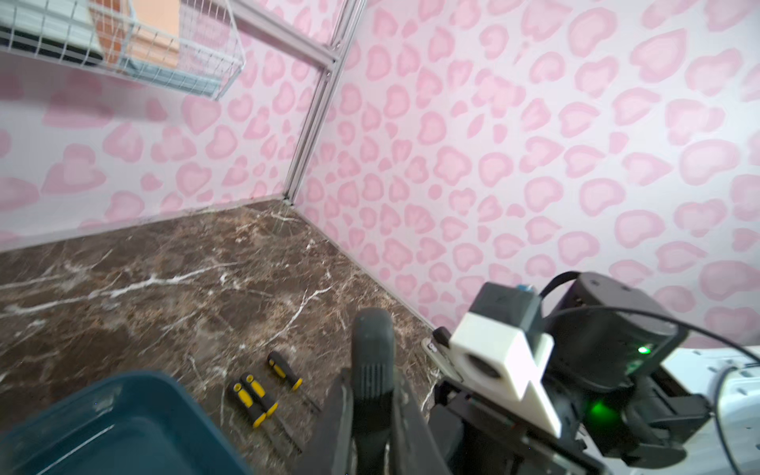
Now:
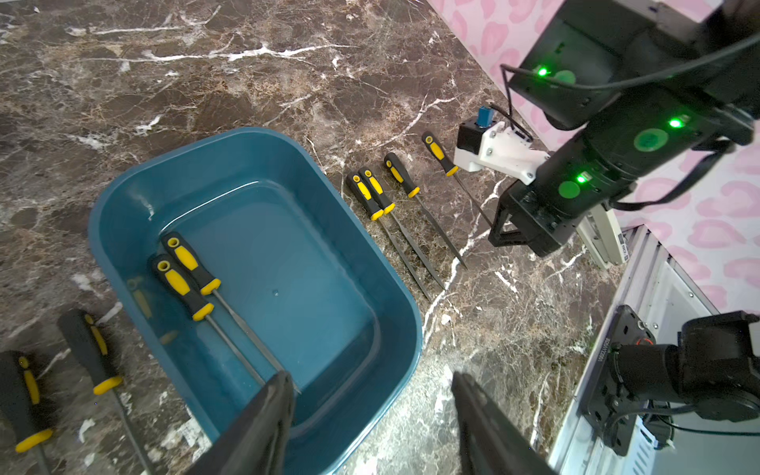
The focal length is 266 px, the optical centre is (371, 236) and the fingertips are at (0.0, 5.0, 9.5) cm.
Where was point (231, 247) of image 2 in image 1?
out of view
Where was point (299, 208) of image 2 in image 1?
[168, 441]
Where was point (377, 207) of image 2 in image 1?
[259, 411]
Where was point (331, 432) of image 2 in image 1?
out of view
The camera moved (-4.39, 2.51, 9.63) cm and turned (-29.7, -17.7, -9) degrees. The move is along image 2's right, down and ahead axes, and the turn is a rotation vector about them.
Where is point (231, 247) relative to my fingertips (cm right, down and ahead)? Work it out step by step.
Match in image 1: out of view, so can't triangulate
Depth ~ 25.8 cm
Right of the camera = (x - centre x) * depth / focal length = (231 - 371) * 25.8 / 266 = -13.6 cm
Down from the camera = (y - centre y) * depth / focal length = (247 - 236) * 25.8 / 266 = 1.1 cm
Offset = (right, down, depth) - fingertips = (-13.6, 1.1, 25.8) - (0.0, 5.0, 9.5) = (-13.6, -3.9, 16.3) cm
Is that point where the fingertips would close? no
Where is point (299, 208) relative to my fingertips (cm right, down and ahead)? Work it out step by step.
Match in image 1: (168, 441)
Lens distortion: small, but non-square pixels can throw off triangulation
Depth ~ 29.0 cm
Right of the camera ~ -7.9 cm
Down from the camera ~ -2.9 cm
Offset = (right, down, depth) - fingertips = (-7.9, -2.9, 29.0) - (0.0, 5.0, 9.5) = (-7.9, -7.9, 19.5) cm
Is that point where the fingertips would close? no
